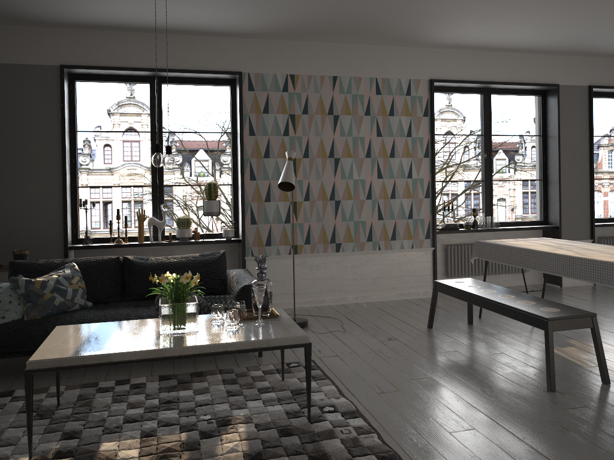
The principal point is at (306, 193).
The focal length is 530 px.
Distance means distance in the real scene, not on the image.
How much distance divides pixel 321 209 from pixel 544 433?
359 cm

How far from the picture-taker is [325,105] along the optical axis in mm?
6064

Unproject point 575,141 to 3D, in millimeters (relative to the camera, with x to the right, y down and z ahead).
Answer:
(3515, -690, 6934)

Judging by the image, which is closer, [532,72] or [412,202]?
[412,202]

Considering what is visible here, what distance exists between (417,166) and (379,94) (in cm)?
97

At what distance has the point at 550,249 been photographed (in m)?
4.45

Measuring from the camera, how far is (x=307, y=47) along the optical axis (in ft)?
19.7

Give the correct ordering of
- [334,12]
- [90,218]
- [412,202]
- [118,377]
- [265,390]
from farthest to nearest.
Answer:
[90,218]
[412,202]
[334,12]
[118,377]
[265,390]

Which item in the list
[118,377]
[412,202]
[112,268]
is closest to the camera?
[118,377]

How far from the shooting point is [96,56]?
17.8 feet

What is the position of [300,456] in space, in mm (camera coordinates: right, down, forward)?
(-31, 1278, 2582)

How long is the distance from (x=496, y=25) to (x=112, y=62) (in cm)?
401

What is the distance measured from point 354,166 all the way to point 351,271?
3.97 feet

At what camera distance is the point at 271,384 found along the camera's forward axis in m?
3.58

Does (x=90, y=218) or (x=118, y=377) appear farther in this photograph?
(x=90, y=218)

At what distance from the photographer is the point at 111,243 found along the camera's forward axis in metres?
5.58

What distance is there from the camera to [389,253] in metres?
6.26

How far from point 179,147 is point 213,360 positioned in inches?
1293

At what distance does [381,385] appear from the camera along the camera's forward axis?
11.7 feet

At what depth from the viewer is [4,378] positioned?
382 centimetres

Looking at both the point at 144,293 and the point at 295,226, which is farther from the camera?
the point at 295,226

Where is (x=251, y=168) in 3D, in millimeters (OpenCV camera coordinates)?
(-611, -284, 5848)

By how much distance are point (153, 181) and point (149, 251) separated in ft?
2.57
